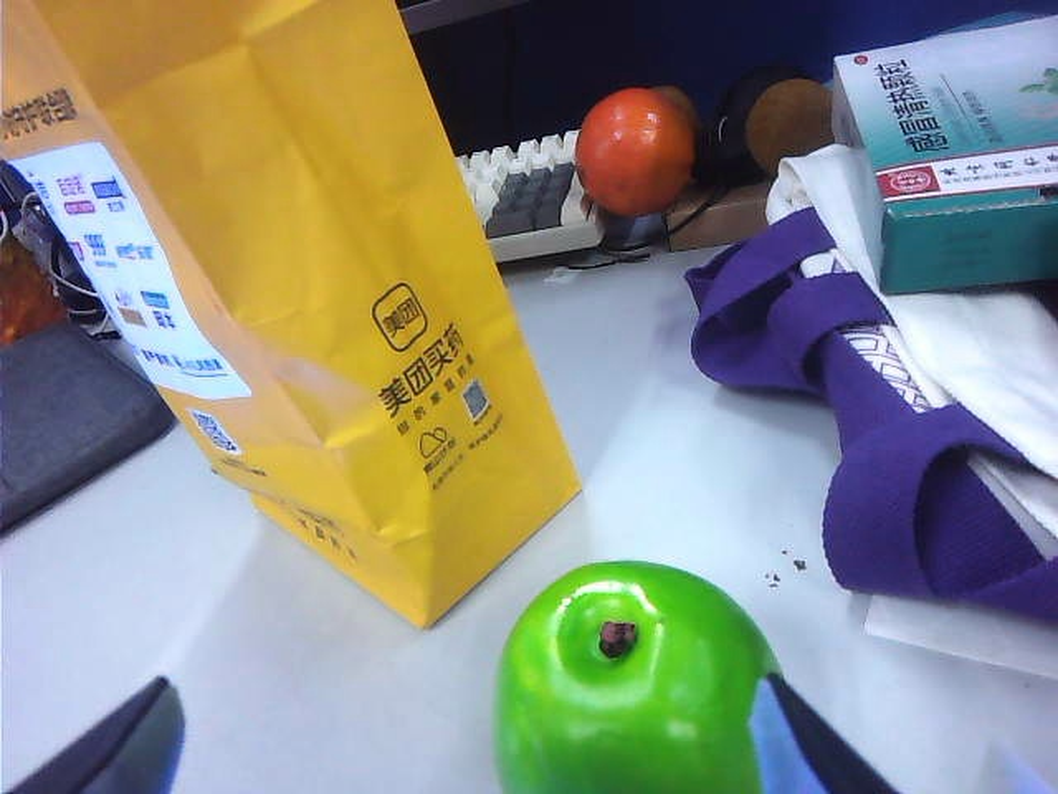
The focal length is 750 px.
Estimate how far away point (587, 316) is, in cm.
47.2
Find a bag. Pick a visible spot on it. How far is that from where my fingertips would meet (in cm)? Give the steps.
Where the fingertips would meet: pixel (468, 687), depth ≈ 9.6 cm
Bag: pixel (240, 164), depth ≈ 20.6 cm
Ahead = object depth - fingertip depth = 20.6 - 9.6 = 11.0 cm
Right of the fingertips ≈ -7.2 cm
Down from the fingertips ≈ -10.0 cm
Total distance = √(ahead² + right² + down²) = √(11.0² + (-7.2)² + (-10.0)²) = 16.5 cm
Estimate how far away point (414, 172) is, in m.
0.245
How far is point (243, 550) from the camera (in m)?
0.376
